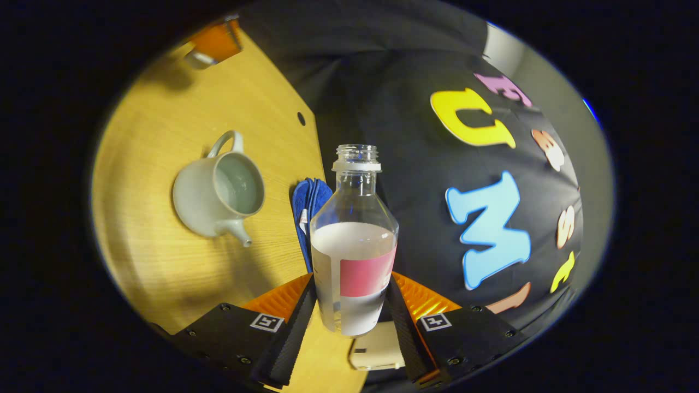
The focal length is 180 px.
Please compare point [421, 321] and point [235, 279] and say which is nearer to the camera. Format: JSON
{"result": "point [421, 321]"}

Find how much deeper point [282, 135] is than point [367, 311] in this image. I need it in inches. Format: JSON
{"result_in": 9.8}

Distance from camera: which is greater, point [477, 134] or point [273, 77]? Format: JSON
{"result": "point [477, 134]"}

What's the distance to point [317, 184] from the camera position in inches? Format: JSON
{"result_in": 14.0}

